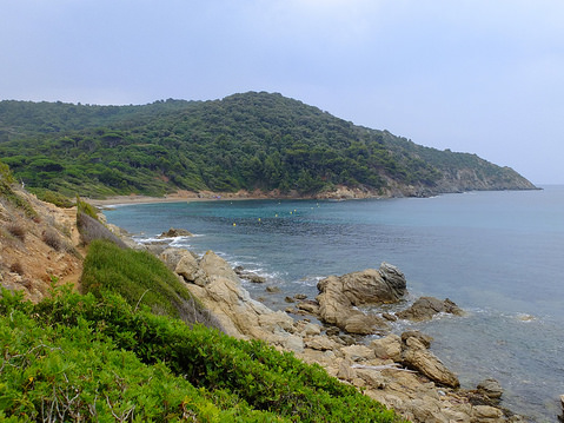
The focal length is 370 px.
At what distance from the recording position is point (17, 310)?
12.7ft

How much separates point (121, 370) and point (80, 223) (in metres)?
13.3

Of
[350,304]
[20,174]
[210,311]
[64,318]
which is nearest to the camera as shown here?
[64,318]

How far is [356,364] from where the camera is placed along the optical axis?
1344 centimetres

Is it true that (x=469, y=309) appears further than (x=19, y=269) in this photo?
Yes

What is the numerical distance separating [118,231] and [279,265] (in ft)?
47.2

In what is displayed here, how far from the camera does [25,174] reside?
68.0 meters

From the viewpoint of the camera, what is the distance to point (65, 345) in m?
3.31

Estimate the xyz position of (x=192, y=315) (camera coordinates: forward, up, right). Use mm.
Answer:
(11124, -3137, -2724)

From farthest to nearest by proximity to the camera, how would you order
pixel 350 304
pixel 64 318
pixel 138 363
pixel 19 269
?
1. pixel 350 304
2. pixel 19 269
3. pixel 64 318
4. pixel 138 363

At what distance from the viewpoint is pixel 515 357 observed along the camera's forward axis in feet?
50.5

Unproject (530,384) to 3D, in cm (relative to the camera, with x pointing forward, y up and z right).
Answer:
(1345, -591, 842)

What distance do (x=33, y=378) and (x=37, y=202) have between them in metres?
16.3

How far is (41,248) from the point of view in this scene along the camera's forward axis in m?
10.1

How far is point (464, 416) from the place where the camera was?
1099 centimetres

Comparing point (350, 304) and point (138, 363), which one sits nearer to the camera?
point (138, 363)

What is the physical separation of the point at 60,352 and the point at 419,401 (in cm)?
1124

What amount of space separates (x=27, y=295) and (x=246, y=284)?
1725 cm

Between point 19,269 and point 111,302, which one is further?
point 19,269

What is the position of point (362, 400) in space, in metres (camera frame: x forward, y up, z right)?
(5.38, -2.66, 1.12)

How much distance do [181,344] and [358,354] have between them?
38.3 feet

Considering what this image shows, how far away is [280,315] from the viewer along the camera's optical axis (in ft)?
57.1

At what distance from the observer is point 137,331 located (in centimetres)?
475
